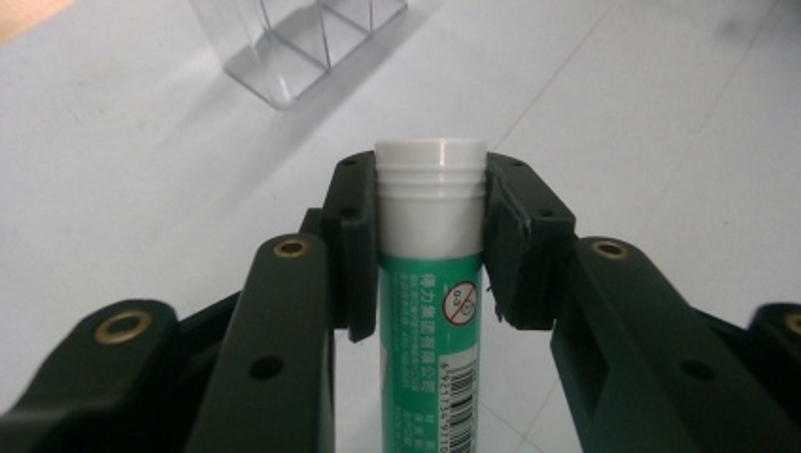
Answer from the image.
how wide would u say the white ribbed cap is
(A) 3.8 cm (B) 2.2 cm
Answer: (B)
